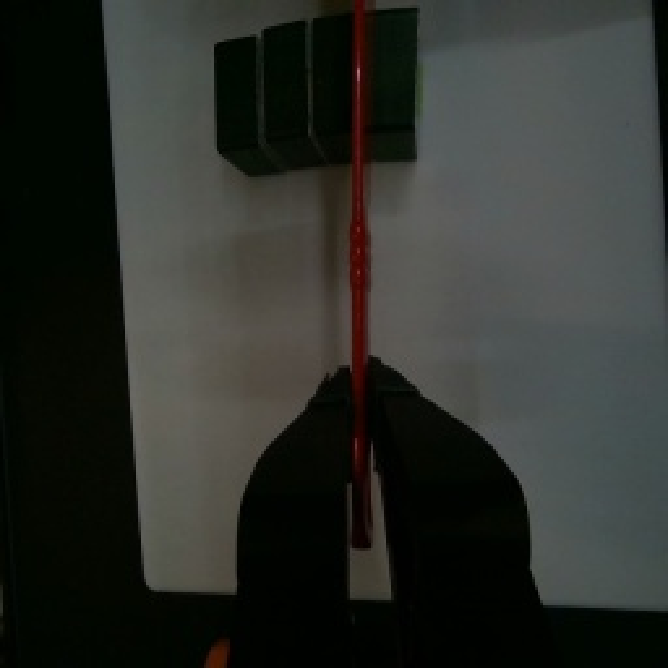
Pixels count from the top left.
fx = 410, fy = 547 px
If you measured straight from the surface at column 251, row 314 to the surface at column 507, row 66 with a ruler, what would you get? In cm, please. Looks like 15.1cm.
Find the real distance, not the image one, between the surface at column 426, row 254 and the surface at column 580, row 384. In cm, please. That's roughly 8.1cm.
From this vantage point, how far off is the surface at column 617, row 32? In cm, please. I'd estimate 17.1cm.
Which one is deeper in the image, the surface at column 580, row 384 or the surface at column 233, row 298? The surface at column 233, row 298.
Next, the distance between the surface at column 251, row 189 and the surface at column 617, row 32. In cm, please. Close to 17.2cm.
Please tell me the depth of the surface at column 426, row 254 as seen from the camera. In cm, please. Close to 19.4cm.
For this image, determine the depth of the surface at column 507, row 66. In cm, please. I'd estimate 18.3cm.
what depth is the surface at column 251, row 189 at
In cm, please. 21.2cm.
